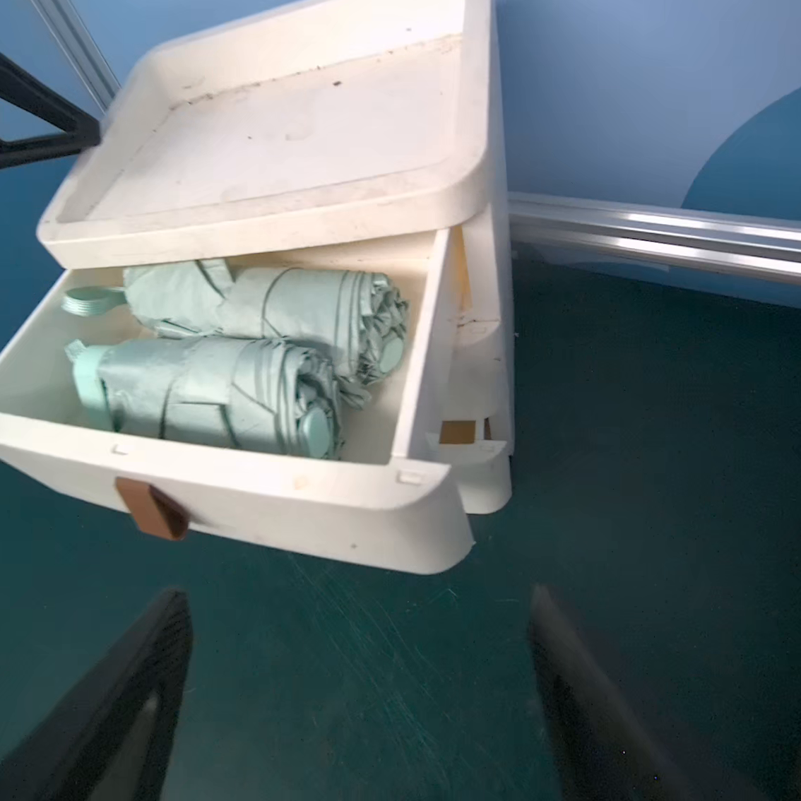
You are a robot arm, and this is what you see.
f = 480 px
What distance along the pointing axis separates the jaws from the metal rail located at (771, 247)?

roughly 29.2 centimeters

Is the target, the metal rail located at (771, 247), left or right of where the fingers are?

right

